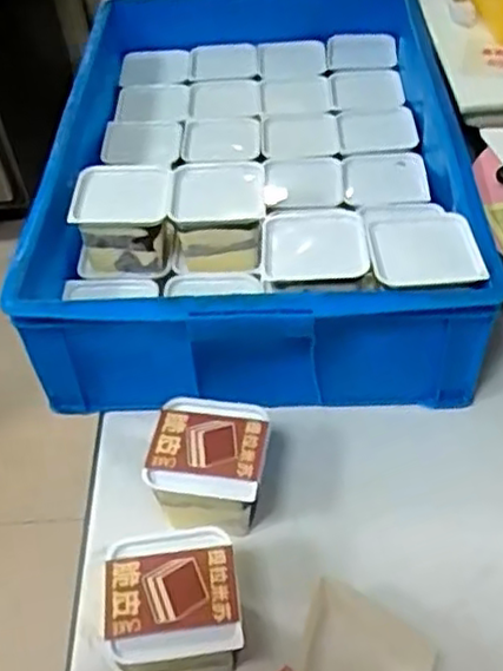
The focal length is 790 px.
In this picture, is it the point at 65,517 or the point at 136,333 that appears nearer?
the point at 136,333

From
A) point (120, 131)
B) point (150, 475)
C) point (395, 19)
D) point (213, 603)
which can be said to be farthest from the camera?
point (395, 19)

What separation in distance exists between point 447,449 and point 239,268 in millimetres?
268

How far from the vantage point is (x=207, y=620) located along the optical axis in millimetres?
559

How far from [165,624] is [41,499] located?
126.6 cm

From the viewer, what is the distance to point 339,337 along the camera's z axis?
685mm

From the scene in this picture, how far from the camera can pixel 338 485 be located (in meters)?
0.718

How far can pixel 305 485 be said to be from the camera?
71.5 centimetres

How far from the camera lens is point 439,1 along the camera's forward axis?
41.94 inches

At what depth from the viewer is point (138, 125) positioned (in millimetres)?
999

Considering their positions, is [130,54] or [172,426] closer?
[172,426]

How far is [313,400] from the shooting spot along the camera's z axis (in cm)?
76.8

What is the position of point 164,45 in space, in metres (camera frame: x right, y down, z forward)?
(-0.124, -0.414, 1.122)

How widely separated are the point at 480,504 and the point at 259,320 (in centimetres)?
25.5

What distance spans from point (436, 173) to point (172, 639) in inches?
22.61

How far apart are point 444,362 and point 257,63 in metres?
0.582

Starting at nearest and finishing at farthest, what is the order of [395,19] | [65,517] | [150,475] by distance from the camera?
[150,475] < [395,19] < [65,517]

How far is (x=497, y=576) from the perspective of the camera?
0.654 m

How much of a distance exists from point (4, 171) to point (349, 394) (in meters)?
1.861

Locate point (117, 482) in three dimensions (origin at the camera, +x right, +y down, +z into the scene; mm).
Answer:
(-124, 136, 741)

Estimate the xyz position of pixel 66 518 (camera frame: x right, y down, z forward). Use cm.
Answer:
(-39.9, 39.3, 172.6)

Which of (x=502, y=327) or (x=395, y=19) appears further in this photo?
(x=395, y=19)

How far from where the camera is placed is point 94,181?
0.799 metres
